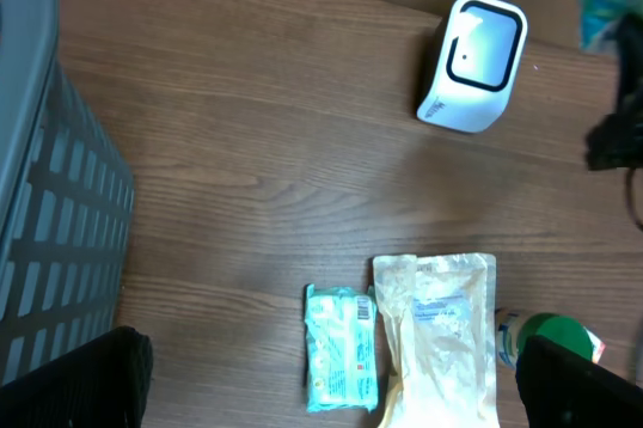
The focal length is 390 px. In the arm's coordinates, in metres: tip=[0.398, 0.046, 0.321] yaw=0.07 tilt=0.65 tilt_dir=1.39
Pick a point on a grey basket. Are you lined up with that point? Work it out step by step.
Grey basket: pixel (31, 225)
Where the gripper would land, going straight down: (272, 295)
Offset right in the picture ≈ -0.123 m
Offset up in the picture ≈ 0.041 m
Picture right, in the arm's axes = (cos(yaw), sin(yaw)) = (cos(0.07), sin(0.07)) = (0.998, 0.070)
Picture up, in the arm's axes = (-sin(yaw), cos(yaw)) = (-0.070, 0.998)
Move = offset right × picture right + offset up × picture up = -0.123 × (0.998, 0.070) + 0.041 × (-0.070, 0.998) = (-0.126, 0.032) m
Target = tip + move = (0.398, 0.046) + (-0.126, 0.032) = (0.272, 0.078) m
Length of the move = √((-0.126)² + 0.032²) = 0.130 m
Lined up (within 0.02 m)? 0.130 ≥ 0.02, so no
